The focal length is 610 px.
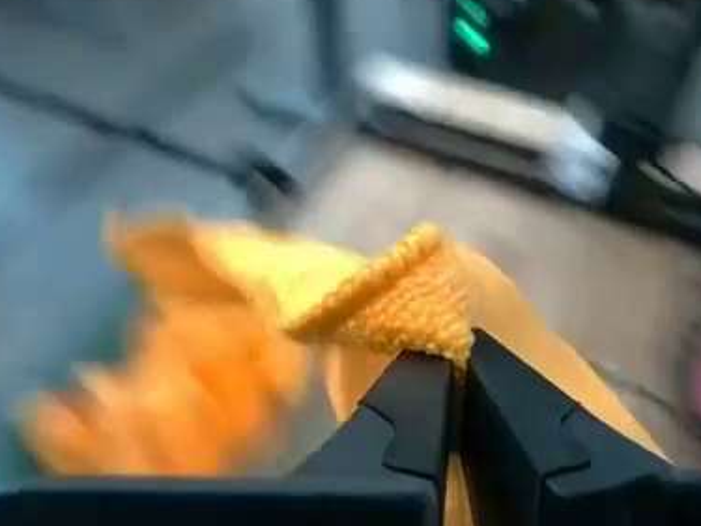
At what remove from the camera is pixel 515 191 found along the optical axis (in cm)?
77.6

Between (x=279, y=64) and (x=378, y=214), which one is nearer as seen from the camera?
(x=378, y=214)

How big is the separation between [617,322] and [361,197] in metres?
0.349

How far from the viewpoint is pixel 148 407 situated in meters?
0.476

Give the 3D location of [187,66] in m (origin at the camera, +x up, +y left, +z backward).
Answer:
(0.819, 0.672, -2.568)

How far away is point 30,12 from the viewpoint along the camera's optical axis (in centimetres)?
293.4

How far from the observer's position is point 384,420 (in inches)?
2.76

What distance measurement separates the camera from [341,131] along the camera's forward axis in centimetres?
87.2

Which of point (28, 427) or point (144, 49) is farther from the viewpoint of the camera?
point (144, 49)

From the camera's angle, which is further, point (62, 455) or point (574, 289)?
point (574, 289)

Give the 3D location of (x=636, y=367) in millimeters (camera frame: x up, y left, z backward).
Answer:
(-108, -294, -600)

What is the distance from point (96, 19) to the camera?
9.360ft

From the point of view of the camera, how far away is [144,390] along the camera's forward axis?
0.489 metres

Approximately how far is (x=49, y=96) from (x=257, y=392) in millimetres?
2396

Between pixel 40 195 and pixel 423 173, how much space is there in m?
1.740

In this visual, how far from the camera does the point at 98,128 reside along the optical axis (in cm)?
234.1

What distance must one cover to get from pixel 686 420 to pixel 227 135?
198.3cm

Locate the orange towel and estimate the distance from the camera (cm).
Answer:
(395, 302), 9.5 cm
